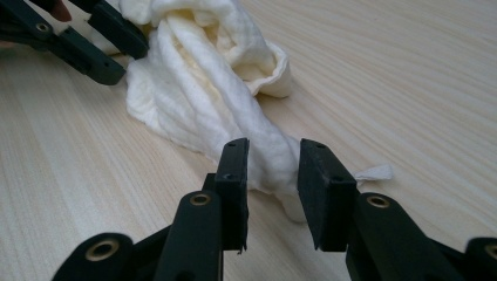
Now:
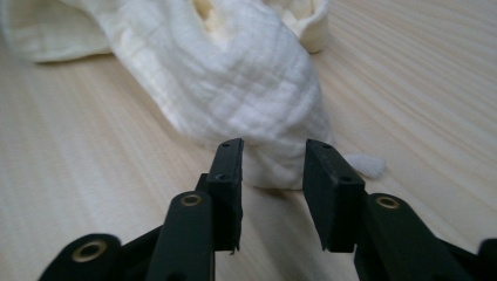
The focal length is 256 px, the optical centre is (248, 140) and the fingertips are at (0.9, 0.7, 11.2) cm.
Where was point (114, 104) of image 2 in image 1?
[108, 140]
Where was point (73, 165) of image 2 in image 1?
[69, 196]
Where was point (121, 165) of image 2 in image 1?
[112, 195]
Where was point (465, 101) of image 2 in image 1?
[417, 131]
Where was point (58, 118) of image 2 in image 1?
[57, 153]
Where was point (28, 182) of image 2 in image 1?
[28, 212]
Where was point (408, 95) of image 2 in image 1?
[367, 127]
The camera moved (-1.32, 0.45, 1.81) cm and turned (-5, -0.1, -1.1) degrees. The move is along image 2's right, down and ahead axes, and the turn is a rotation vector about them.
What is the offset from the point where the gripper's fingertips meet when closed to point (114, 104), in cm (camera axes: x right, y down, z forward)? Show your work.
Match in image 1: (108, 140)
Lens distortion: small
Without the rotation = (108, 140) rotated by (5, 0.1, 1.1) degrees = (108, 115)
Disparity in y = 115 − 104 = 11 px
Pixels from centre = 115 − 140 = -25 px
Depth = (focal length × move down − pixels from centre × move ahead) ÷ disparity = (256 × 0.45 − (-25) × 1.81) ÷ 11 = (115.2 − (-45.25)) ÷ 11 = 160.45 ÷ 11 = 14.6 cm
Right of the camera = (x − centre x) × depth ÷ focal length = (114 − 248) × 14.6 ÷ 256 = -7.6 cm
Down from the camera = (y − centre y) × depth ÷ focal length = (104 − 140) × 14.6 ÷ 256 = -2.1 cm
From the fingertips = (right, down, depth) − fingertips = (-7.6, -2.1, 14.6) − (0.9, 0.7, 11.2) = (-8.5, -2.8, 3.4) cm
Between the fingers? no
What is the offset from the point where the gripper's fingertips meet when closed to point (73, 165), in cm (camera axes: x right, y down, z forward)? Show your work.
Match in image 1: (69, 196)
Lens distortion: small
Without the rotation = (69, 196) rotated by (5, 0.1, 1.1) degrees = (71, 170)
Disparity in y = 170 − 165 = 5 px, too small to triangulate
Depth ≈ 13.3 cm
Right of the camera = (x − centre x) × depth ÷ focal length = (73 − 248) × 13.3 ÷ 256 = -9.1 cm
Down from the camera = (y − centre y) × depth ÷ focal length = (165 − 140) × 13.3 ÷ 256 = 1.3 cm
From the fingertips = (right, down, depth) − fingertips = (-9.1, 1.3, 13.3) − (0.9, 0.7, 11.2) = (-10.0, 0.6, 2.1) cm
Between the fingers? no
